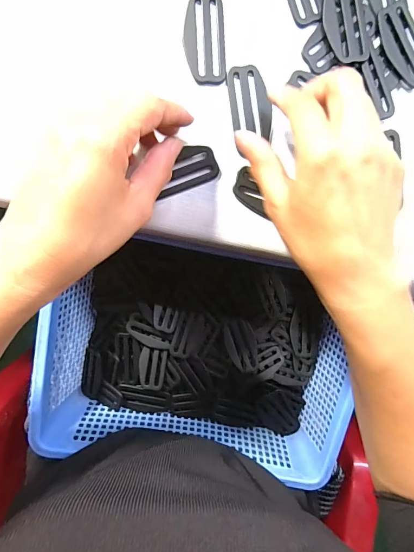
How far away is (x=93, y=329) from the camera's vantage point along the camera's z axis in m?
0.414

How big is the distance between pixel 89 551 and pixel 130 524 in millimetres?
24

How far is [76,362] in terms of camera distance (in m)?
0.400

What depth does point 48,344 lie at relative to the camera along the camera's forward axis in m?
0.331

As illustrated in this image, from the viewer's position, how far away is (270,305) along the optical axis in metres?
0.391

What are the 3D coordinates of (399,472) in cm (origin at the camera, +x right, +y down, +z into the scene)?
(13.6, 13.9, 24.8)

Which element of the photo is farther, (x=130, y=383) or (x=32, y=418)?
(x=130, y=383)

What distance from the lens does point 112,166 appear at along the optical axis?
17.9 cm

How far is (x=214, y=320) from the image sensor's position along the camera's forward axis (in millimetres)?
388

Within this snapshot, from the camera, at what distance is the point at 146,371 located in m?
0.393

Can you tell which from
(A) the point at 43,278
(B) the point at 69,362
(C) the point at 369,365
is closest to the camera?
(A) the point at 43,278

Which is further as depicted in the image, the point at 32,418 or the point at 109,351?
the point at 109,351

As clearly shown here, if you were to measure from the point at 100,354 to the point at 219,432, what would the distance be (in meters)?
0.157

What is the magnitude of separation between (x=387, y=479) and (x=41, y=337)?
30.4 centimetres

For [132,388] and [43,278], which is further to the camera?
[132,388]

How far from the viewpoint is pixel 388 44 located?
25.3cm

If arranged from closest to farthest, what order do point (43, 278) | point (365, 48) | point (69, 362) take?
point (43, 278) < point (365, 48) < point (69, 362)

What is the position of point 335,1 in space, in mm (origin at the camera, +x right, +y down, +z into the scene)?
(90, -191, 248)

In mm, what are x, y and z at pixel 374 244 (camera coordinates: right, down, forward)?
(89, -17, 188)

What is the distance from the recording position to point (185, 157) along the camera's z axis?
0.257 meters

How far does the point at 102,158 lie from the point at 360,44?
204mm

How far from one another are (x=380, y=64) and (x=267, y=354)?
0.958 feet

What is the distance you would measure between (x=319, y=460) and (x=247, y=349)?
13.7 cm
